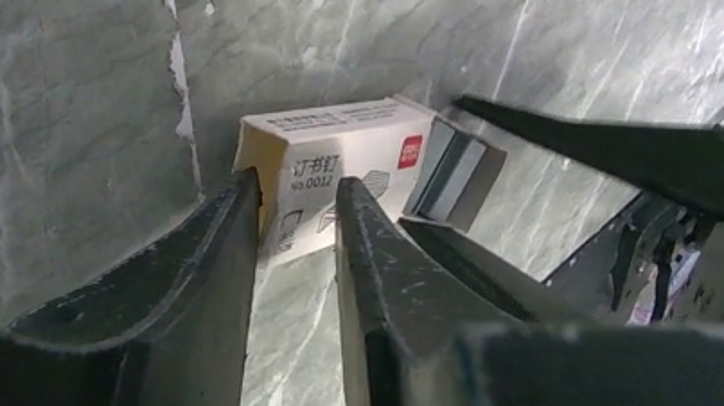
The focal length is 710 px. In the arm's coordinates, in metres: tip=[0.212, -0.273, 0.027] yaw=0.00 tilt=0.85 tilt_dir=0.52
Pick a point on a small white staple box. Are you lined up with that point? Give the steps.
Small white staple box: pixel (300, 150)
Going straight down, the gripper lands at: (296, 188)
Error right in the picture ≈ -0.001 m
Error up in the picture ≈ 0.012 m
Picture right, in the arm's axes = (cos(yaw), sin(yaw)) = (cos(0.00), sin(0.00)) = (1.000, 0.000)
Picture up, in the arm's axes = (-sin(yaw), cos(yaw)) = (0.000, 1.000)
Move = error right × picture right + error up × picture up = -0.001 × (1.000, 0.000) + 0.012 × (0.000, 1.000) = (-0.001, 0.012) m
New position = tip + move = (0.212, -0.273) + (-0.001, 0.012) = (0.211, -0.261) m
Length of the move = √((-0.001)² + 0.012²) = 0.012 m
Lined up (within 0.02 m)? 0.012 < 0.02, so yes
